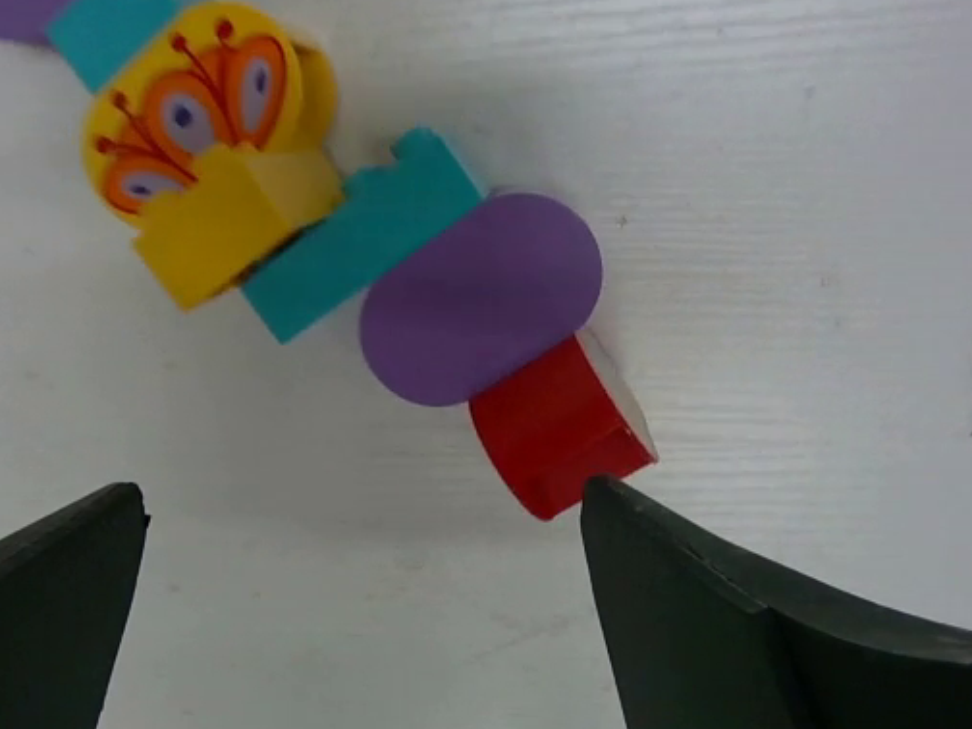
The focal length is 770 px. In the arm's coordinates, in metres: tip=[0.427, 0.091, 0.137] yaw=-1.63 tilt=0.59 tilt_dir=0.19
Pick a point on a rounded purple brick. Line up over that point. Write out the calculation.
Rounded purple brick: at (506, 284)
Where the gripper would land: (402, 408)
Error right in the picture ~ 0.026 m
Error up in the picture ~ 0.033 m
Picture right, in the arm's axes = (cos(yaw), sin(yaw)) = (cos(-1.63), sin(-1.63)) = (-0.059, -0.998)
Picture up, in the arm's axes = (-sin(yaw), cos(yaw)) = (0.998, -0.059)
Move = error right * picture right + error up * picture up = 0.026 * (-0.059, -0.998) + 0.033 * (0.998, -0.059) = (0.031, -0.028) m
Goal = tip + move = (0.427, 0.091) + (0.031, -0.028) = (0.458, 0.063) m
Length of the move = sqrt(0.031**2 + (-0.028)**2) = 0.042 m
Lined up already (within 0.02 m)? 0.042 >= 0.02, so no
